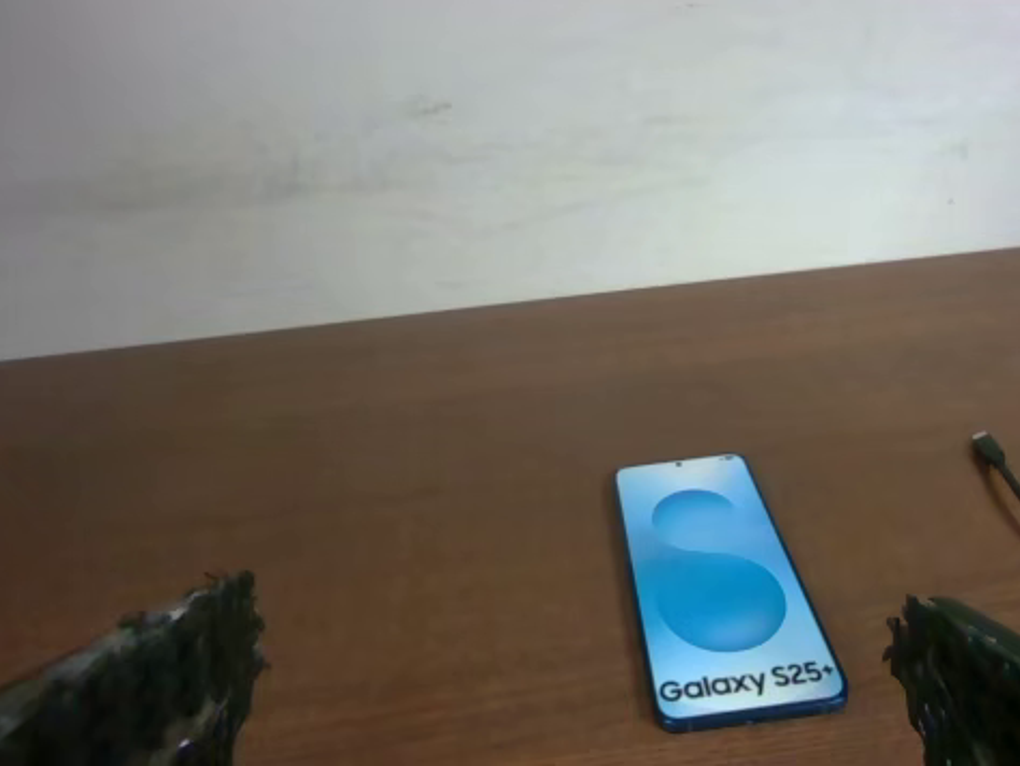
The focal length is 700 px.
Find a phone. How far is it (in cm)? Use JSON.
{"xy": [745, 668], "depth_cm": 27.9}
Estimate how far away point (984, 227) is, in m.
0.628
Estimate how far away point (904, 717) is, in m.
0.259
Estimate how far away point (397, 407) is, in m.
0.485
